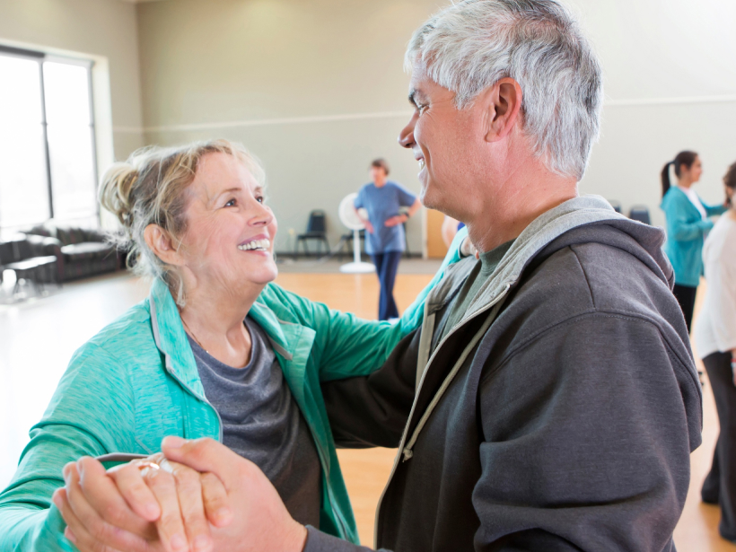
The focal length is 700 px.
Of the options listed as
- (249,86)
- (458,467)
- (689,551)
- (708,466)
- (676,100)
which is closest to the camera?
(458,467)

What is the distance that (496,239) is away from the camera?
1262 millimetres

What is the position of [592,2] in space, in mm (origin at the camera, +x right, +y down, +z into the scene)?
(4041, -4928, 12747)

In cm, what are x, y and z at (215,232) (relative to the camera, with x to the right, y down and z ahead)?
(-36, -10, 163)

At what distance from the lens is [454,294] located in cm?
141

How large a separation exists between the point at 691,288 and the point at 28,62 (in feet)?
40.4

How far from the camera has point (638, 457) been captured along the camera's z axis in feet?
2.70

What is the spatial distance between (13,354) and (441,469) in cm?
696

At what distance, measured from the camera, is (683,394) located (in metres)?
0.94

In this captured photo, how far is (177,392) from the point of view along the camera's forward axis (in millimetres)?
1392

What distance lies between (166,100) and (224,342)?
1499 cm

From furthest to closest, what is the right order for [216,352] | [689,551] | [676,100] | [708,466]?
[676,100] > [708,466] > [689,551] > [216,352]

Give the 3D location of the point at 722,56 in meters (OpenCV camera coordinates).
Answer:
(6.11, -3.79, 12.26)

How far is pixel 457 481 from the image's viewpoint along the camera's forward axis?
1.03m

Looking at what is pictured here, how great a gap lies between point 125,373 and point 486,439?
726 millimetres

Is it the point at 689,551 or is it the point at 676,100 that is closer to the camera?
the point at 689,551

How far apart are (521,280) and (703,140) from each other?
13047mm

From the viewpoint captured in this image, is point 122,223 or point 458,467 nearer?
point 458,467

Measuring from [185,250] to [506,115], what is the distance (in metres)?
0.84

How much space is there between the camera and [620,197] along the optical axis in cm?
1295

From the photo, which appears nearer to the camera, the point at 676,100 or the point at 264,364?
the point at 264,364

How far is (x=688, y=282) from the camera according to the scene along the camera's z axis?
512cm

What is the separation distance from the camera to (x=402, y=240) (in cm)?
831
